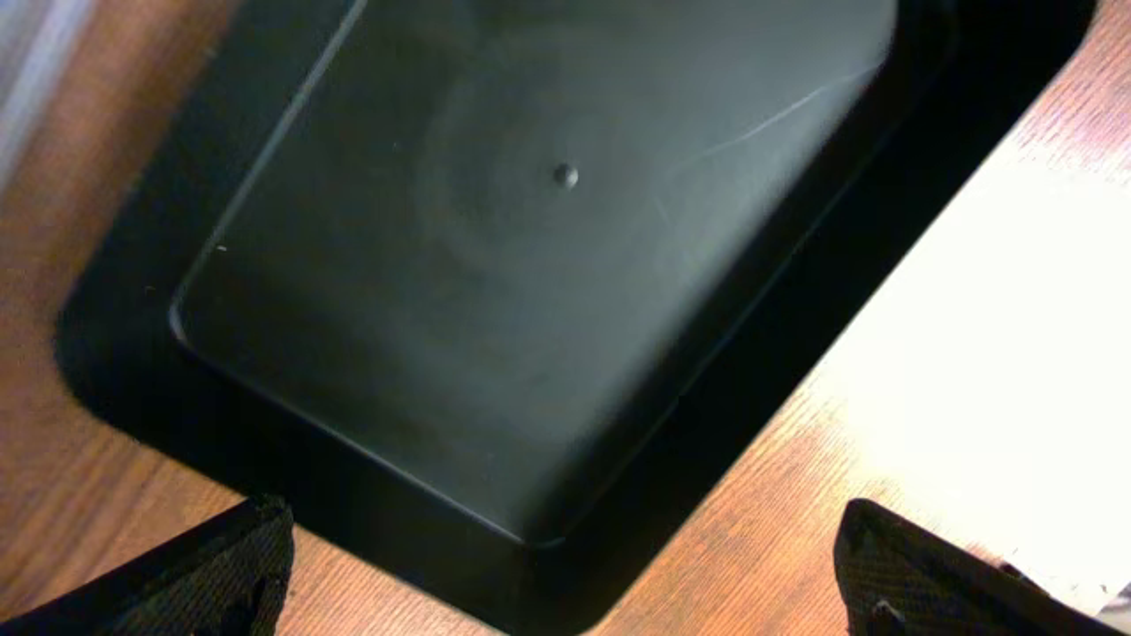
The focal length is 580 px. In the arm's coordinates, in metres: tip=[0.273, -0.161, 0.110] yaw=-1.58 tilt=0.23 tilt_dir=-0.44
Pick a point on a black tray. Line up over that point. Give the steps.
Black tray: at (516, 227)
Where the gripper would land: (530, 342)
Offset right in the image: about -0.004 m
Offset up in the image: about 0.041 m
Image right, in the arm's axes = (cos(yaw), sin(yaw)) = (cos(-1.58), sin(-1.58)) = (-0.009, -1.000)
Image up, in the arm's axes = (-sin(yaw), cos(yaw)) = (1.000, -0.009)
Move = offset right * image right + offset up * image up = -0.004 * (-0.009, -1.000) + 0.041 * (1.000, -0.009) = (0.041, 0.004) m
Goal = tip + move = (0.273, -0.161) + (0.041, 0.004) = (0.314, -0.157) m
Length of the move = sqrt(0.041^2 + 0.004^2) = 0.041 m
Lined up before moving (within 0.02 m)? 0.041 >= 0.02, so no
